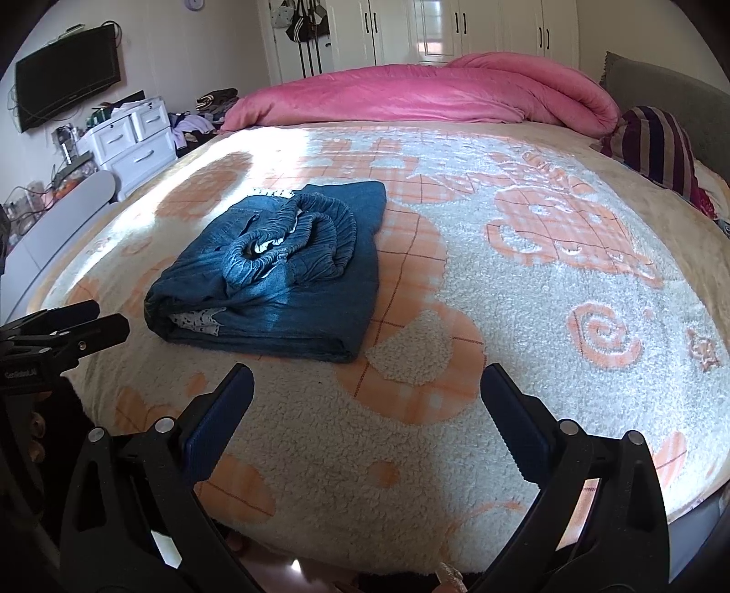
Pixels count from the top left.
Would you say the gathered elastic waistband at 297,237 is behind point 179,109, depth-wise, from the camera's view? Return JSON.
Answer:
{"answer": false}
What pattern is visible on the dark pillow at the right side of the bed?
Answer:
The pillow has a pattern of dark and light stripes.
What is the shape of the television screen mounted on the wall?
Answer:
Rectangular
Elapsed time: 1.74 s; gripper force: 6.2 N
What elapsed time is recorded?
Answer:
1.74 s
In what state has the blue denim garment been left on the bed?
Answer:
Folded
